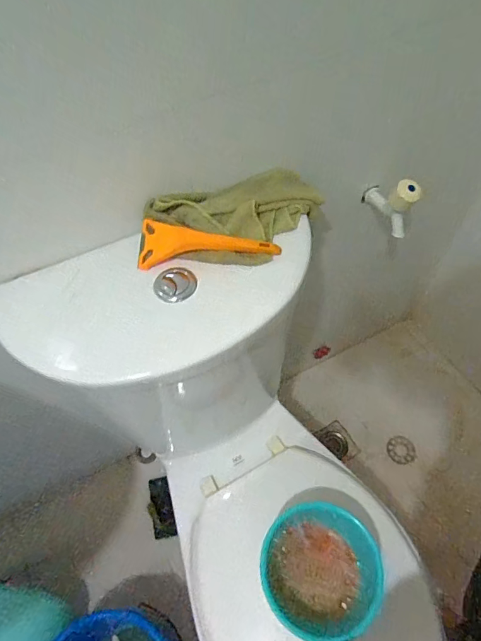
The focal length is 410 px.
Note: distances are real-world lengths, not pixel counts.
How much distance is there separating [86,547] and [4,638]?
0.20 metres

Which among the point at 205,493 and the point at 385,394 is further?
the point at 385,394

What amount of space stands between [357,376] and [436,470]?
297 millimetres

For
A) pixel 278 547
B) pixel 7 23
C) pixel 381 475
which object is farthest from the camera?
pixel 381 475

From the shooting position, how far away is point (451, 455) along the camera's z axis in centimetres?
104.7

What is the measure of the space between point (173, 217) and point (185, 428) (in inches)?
16.77

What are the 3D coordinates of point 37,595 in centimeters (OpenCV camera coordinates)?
(-41.5, 56.3, 83.4)

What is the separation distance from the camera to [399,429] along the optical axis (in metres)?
1.09

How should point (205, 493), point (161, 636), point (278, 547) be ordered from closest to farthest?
point (278, 547) → point (205, 493) → point (161, 636)

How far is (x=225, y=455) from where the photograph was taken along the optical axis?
743 mm

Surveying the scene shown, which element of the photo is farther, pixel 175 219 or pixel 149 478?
pixel 149 478

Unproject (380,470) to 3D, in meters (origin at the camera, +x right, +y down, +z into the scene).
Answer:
(0.355, 0.380, 1.030)

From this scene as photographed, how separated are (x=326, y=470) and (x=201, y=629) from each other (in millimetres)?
300

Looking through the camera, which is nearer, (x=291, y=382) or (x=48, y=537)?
(x=48, y=537)

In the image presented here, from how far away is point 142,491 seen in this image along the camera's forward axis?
1.01 meters

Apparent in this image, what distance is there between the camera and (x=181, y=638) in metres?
0.88

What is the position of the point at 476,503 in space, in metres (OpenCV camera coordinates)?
(0.567, 0.439, 0.979)

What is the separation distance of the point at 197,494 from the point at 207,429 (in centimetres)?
11.2

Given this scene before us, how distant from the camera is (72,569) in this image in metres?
0.88

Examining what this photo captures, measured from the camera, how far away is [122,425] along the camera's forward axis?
732 mm

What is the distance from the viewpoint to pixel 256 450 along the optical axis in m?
0.74

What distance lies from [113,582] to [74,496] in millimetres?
204

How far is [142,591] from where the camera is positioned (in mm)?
903
